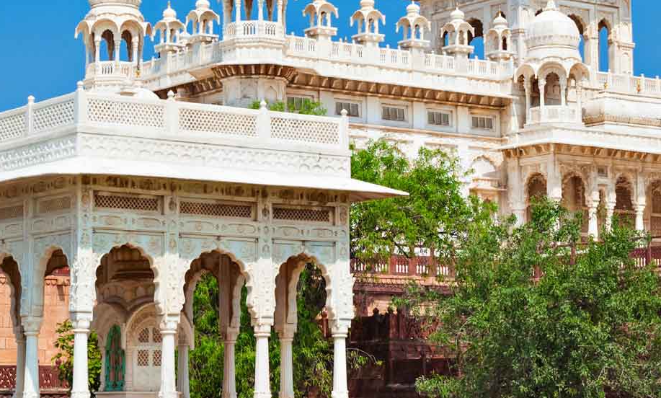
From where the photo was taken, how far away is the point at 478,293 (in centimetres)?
3223

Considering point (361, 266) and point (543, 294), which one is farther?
point (361, 266)

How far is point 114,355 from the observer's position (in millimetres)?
29763

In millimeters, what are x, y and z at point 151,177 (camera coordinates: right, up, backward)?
(-2409, 285, -25301)

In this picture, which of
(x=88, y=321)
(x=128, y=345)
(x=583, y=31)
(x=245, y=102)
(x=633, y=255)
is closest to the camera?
(x=88, y=321)

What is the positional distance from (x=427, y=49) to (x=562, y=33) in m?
7.35

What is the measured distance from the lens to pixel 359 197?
1105 inches

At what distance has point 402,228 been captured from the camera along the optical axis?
42.4 metres

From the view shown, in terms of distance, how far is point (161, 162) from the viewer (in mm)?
25827

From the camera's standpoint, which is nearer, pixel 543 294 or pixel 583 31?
pixel 543 294

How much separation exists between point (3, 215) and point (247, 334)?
891cm

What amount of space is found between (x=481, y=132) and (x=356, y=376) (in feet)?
63.4

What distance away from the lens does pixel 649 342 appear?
3134 centimetres

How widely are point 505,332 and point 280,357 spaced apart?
162 inches

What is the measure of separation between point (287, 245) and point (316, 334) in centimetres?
848

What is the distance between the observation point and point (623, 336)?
31.4m

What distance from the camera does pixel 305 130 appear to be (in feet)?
90.6

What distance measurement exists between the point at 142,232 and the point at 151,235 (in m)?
0.17

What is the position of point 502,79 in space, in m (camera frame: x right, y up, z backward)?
(5.09, 3.53, -55.71)

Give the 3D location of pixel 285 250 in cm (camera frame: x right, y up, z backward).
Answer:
(-64, -74, -2711)

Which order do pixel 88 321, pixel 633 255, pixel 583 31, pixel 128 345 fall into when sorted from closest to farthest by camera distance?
pixel 88 321 → pixel 128 345 → pixel 633 255 → pixel 583 31

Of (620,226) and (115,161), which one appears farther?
(620,226)

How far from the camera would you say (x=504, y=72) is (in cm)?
5595
